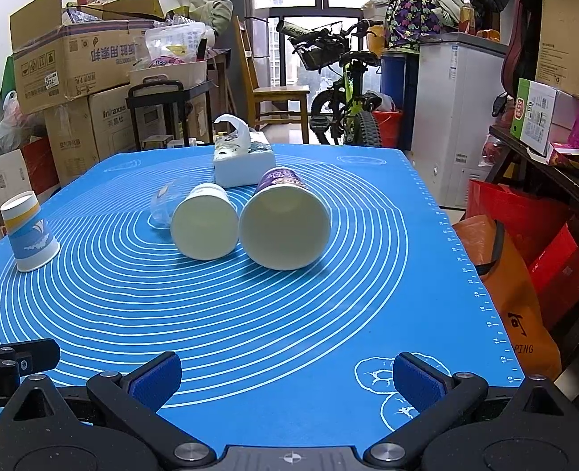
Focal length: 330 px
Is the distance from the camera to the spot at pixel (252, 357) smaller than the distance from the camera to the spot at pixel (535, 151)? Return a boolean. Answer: True
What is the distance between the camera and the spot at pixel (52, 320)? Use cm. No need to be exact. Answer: 25
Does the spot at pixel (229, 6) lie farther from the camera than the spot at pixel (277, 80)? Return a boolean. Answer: False
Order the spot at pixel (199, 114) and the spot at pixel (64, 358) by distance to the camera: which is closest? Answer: spot at pixel (64, 358)
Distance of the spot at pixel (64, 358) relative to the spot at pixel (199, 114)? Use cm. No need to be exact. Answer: 152
